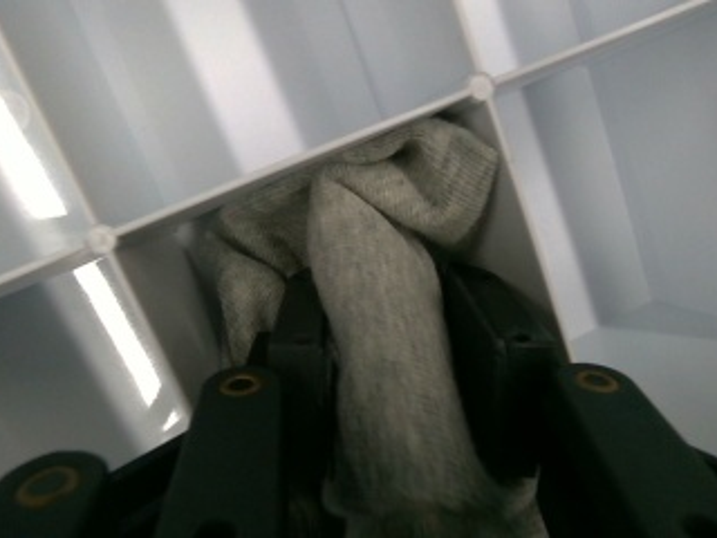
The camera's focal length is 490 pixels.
measured depth of the spot at pixel (411, 198) - 7.6cm
the spot at pixel (406, 505) → the spot at pixel (229, 86) length - 9.7cm
the spot at pixel (489, 97) z distance from camera - 7.1cm
